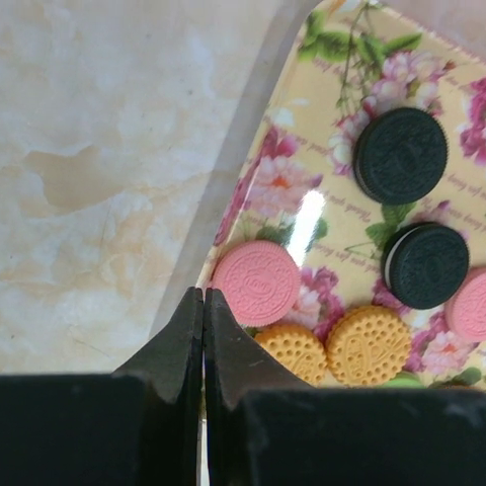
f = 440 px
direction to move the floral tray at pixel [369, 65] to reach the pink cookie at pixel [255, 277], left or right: left
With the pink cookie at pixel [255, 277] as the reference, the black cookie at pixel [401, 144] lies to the right in the picture.
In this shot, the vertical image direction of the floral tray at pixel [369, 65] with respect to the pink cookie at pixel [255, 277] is up.
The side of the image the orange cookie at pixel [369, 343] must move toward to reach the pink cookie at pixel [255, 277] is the left.
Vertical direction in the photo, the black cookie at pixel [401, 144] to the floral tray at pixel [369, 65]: up.
